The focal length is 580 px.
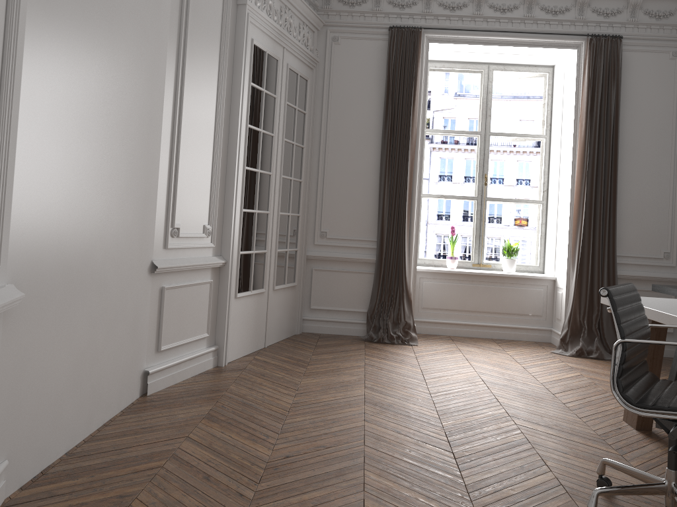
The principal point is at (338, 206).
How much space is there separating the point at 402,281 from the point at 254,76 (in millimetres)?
2448

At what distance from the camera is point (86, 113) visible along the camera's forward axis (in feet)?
8.71

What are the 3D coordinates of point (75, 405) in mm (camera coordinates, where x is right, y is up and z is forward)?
(-1218, -923, 2708)

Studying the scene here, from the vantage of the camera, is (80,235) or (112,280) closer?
(80,235)

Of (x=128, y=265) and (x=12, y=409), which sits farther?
(x=128, y=265)

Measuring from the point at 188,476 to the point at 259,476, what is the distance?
0.98 feet

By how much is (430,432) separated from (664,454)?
4.00ft

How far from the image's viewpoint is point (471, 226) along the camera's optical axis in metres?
9.37

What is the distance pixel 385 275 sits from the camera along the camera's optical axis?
19.0ft

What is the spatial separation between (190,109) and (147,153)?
0.62 metres

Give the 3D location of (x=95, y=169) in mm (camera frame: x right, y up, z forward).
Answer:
(-1151, 172, 2769)

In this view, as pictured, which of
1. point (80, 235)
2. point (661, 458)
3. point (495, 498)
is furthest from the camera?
point (661, 458)

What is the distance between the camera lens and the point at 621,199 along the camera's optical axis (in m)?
5.80

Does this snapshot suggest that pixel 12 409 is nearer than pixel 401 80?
Yes

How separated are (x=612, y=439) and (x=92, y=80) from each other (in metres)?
3.30

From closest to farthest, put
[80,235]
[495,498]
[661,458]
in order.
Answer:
[495,498], [80,235], [661,458]

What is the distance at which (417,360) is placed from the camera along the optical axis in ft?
16.1

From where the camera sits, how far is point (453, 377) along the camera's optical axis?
174 inches

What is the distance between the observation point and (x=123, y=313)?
3.19 metres

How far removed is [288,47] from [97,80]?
269 cm

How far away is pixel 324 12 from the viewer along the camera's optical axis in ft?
19.6

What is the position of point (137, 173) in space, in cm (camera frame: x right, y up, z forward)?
(-113, 18, 327)

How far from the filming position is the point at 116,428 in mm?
2974
